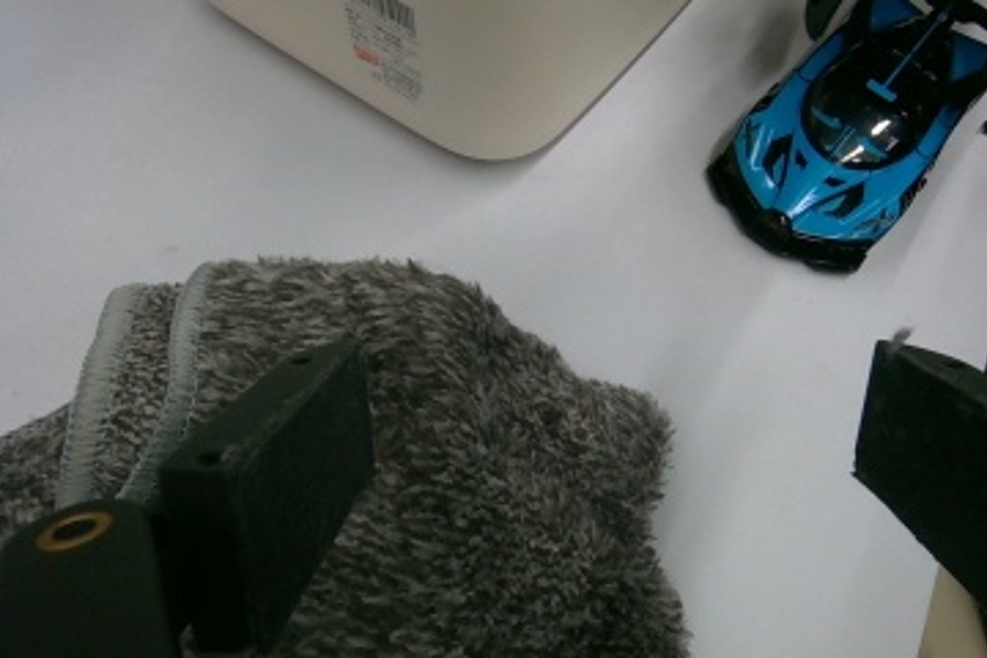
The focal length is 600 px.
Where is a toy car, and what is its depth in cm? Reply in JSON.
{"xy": [818, 171], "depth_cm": 21.3}
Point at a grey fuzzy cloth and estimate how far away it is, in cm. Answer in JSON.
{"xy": [492, 560], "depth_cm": 11.0}
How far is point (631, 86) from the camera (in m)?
0.251
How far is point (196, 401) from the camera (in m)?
0.110
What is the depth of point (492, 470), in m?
0.116
